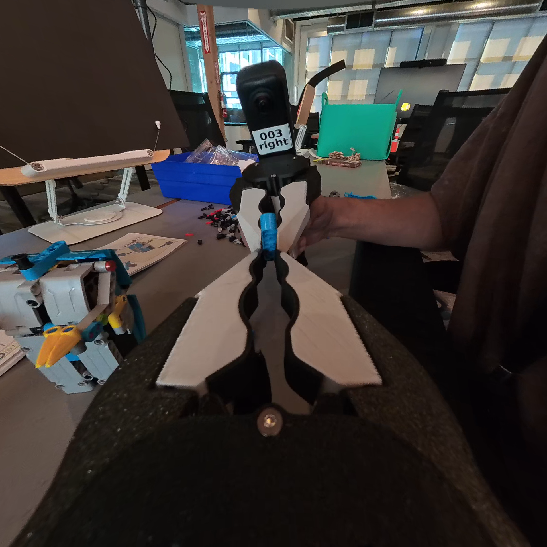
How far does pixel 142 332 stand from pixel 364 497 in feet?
0.785

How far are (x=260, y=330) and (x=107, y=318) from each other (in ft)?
0.479

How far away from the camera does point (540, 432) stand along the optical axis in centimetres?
15.9

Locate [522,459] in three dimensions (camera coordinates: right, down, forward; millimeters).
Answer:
(170, 127, 156)

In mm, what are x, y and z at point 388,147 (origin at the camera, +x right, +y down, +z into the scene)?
(642, -702, 1281)

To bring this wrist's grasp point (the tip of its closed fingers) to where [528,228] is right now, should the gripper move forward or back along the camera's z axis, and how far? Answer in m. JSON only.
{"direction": "forward", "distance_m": 0.049}

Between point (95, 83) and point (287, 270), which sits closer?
point (287, 270)

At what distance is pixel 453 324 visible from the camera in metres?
0.258

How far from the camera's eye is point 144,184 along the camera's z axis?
2.257 metres

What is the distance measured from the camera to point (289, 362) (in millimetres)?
75

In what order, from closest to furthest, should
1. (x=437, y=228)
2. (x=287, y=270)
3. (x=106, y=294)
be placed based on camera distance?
(x=287, y=270) → (x=106, y=294) → (x=437, y=228)

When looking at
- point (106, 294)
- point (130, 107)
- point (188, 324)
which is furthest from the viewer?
point (130, 107)

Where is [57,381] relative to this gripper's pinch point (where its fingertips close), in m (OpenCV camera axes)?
(-0.175, 0.102, 0.034)

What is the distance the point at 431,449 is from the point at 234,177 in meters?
0.600

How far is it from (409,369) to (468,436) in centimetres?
15.0

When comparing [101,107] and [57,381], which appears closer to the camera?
[57,381]

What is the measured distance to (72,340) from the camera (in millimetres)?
126

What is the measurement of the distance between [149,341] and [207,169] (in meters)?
0.591

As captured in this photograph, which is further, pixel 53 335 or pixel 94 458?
pixel 53 335

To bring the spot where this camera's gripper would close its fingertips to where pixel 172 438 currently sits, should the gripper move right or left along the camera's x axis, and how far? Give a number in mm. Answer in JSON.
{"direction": "left", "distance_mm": 21}

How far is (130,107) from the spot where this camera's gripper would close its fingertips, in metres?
0.533

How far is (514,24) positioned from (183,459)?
8101 millimetres

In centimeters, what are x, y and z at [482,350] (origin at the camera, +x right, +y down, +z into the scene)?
(20.6, 7.6, 22.7)

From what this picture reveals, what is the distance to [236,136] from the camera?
494.3cm

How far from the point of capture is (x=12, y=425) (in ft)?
0.583

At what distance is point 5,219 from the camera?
2.181 m

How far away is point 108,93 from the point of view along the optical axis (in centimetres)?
43.3
